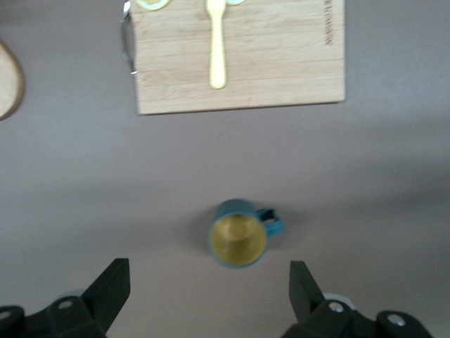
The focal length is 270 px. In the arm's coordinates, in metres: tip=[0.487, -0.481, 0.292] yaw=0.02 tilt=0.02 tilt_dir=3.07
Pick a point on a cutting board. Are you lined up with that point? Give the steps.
Cutting board: pixel (285, 44)
Where the gripper would land: (225, 193)
Offset right in the image ≈ 0.098 m
Offset up in the image ≈ 0.237 m
Image right, in the arm's axes = (cos(yaw), sin(yaw)) = (cos(0.02), sin(0.02)) = (1.000, 0.020)
Image up, in the arm's axes = (-sin(yaw), cos(yaw)) = (-0.020, 1.000)
Move = offset right × image right + offset up × image up = 0.098 × (1.000, 0.020) + 0.237 × (-0.020, 1.000) = (0.093, 0.239) m
Goal = tip + move = (0.487, -0.481) + (0.093, 0.239) = (0.580, -0.242) m
Length of the move = √(0.093² + 0.239²) = 0.256 m
Lined up (within 0.02 m)? 0.256 ≥ 0.02, so no
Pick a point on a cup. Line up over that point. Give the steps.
Cup: pixel (241, 228)
Where the gripper would land: (225, 193)
Offset right in the image ≈ 0.026 m
Offset up in the image ≈ -0.055 m
Image right, in the arm's axes = (cos(yaw), sin(yaw)) = (cos(0.02), sin(0.02)) = (1.000, 0.020)
Image up, in the arm's axes = (-sin(yaw), cos(yaw)) = (-0.020, 1.000)
Move = offset right × image right + offset up × image up = 0.026 × (1.000, 0.020) + (-0.055) × (-0.020, 1.000) = (0.027, -0.054) m
Goal = tip + move = (0.487, -0.481) + (0.027, -0.054) = (0.514, -0.535) m
Length of the move = √(0.027² + (-0.054)²) = 0.060 m
Lined up to begin with (within 0.02 m)? 0.060 ≥ 0.02, so no
